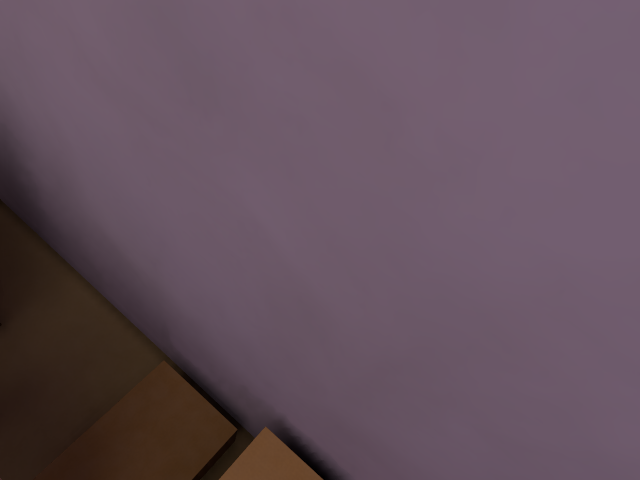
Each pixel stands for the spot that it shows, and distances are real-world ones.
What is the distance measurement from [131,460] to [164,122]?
102.1cm

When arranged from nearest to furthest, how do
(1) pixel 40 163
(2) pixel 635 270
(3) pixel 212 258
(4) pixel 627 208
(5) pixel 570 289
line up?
(4) pixel 627 208
(2) pixel 635 270
(5) pixel 570 289
(3) pixel 212 258
(1) pixel 40 163

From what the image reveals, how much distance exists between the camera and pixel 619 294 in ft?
1.529

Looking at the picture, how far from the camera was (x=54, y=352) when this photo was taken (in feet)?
5.506

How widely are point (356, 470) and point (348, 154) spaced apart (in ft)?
2.891

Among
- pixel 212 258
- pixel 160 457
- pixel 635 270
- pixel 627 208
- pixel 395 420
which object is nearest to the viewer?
pixel 627 208

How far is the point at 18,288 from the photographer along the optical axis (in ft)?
5.801

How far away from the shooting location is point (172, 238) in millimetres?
1072

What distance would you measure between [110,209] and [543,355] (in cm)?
97.2

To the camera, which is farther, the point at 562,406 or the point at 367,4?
the point at 562,406

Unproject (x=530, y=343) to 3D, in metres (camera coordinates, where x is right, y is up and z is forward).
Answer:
(0.227, -0.111, 0.578)

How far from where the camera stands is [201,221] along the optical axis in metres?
0.933

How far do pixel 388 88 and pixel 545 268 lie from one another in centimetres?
22.2

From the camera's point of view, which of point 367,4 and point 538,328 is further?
point 538,328

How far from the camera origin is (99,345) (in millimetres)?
1715

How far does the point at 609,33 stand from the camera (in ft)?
1.141

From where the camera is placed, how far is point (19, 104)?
117.4 cm

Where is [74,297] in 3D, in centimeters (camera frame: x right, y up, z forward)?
(-81.7, -19.1, 178.6)

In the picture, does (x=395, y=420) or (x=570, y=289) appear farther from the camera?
(x=395, y=420)

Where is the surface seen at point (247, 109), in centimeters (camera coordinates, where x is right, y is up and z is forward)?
(-8.8, 15.8, 65.0)

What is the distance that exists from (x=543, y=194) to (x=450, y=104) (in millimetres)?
110

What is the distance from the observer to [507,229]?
1.648ft

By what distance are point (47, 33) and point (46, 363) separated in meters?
1.134
